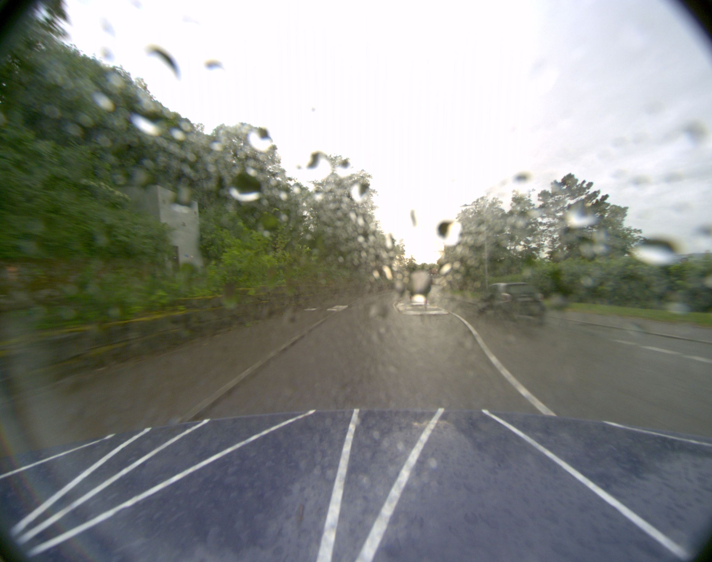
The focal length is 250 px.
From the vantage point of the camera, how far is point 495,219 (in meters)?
41.7

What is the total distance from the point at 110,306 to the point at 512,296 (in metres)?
11.1

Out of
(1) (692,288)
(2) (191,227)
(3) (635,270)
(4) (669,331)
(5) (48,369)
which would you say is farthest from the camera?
(2) (191,227)

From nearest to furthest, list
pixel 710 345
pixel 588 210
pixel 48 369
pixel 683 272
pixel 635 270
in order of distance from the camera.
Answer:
pixel 48 369 → pixel 710 345 → pixel 683 272 → pixel 635 270 → pixel 588 210

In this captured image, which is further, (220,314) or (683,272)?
(683,272)

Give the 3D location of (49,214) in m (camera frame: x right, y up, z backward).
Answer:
(-11.45, 2.57, -9.31)

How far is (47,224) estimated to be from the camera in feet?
28.8

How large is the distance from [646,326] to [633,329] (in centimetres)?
71

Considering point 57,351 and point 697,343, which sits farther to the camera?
point 697,343

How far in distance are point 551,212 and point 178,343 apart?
2002 inches

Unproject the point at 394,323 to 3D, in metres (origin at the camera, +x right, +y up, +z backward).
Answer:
(1.59, -1.69, -10.70)

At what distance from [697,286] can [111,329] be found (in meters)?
20.3

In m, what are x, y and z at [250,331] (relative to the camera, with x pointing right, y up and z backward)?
(-3.90, -1.73, -9.11)

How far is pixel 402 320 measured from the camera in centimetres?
1131

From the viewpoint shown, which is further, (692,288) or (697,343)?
(692,288)

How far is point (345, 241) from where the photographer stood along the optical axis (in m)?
41.4

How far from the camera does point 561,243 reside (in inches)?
1607

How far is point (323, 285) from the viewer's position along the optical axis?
23685 mm

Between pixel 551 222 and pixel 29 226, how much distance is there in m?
54.0

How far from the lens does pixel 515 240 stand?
144 ft

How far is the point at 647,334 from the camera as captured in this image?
277 inches

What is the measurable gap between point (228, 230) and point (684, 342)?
28.6 metres

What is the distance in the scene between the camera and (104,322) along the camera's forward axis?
479 cm
